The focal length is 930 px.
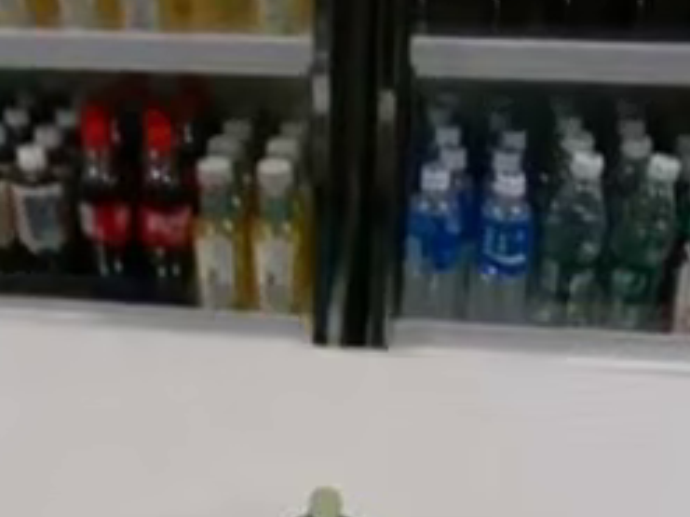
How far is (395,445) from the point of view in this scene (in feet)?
0.923

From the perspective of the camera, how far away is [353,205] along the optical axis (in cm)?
98.8

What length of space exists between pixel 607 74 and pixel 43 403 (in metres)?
0.798

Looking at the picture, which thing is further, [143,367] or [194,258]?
[194,258]

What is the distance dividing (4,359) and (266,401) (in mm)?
95

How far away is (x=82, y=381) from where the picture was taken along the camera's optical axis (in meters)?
0.307

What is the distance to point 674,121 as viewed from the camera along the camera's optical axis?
1197 mm

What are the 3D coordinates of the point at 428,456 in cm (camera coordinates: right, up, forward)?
(2.5, -6.0, 27.6)

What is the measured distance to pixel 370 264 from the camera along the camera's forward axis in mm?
1054

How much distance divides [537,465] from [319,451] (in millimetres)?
66

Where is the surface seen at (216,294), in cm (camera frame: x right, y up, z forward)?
(-15.8, -4.6, 112.8)

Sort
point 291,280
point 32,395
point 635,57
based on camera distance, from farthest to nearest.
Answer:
point 291,280
point 635,57
point 32,395

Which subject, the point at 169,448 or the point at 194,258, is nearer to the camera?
the point at 169,448

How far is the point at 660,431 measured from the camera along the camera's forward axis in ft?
0.955

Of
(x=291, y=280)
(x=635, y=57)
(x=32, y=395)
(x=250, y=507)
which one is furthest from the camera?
(x=291, y=280)

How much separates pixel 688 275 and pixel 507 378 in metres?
0.827

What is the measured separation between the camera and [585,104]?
3.958ft

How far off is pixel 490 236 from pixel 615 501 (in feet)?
2.655

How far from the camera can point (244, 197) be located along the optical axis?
1105 mm

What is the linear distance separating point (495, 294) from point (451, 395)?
2.615 feet

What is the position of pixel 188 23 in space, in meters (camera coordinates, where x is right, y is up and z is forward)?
(-0.172, 0.253, 1.030)

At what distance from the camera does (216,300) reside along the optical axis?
3.704 ft

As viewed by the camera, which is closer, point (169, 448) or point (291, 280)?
point (169, 448)
